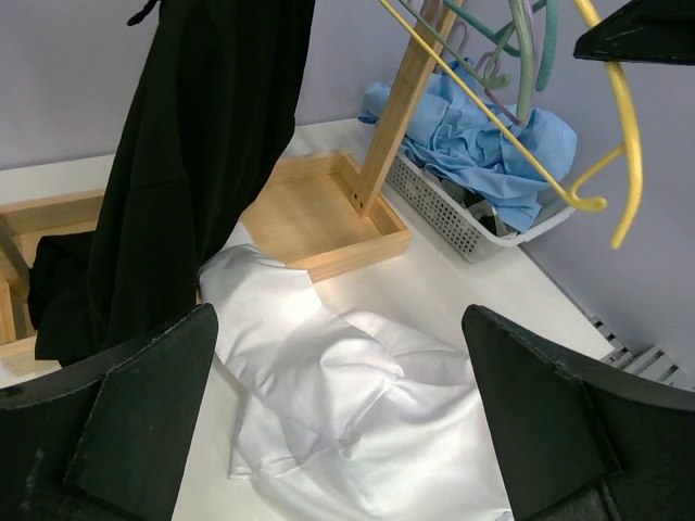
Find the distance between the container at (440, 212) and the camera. 74.7 cm
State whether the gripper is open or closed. The gripper is open.
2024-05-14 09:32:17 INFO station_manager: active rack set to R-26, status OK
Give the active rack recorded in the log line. R-26
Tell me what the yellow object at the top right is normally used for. Hanging clothes
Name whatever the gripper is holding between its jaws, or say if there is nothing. Nothing
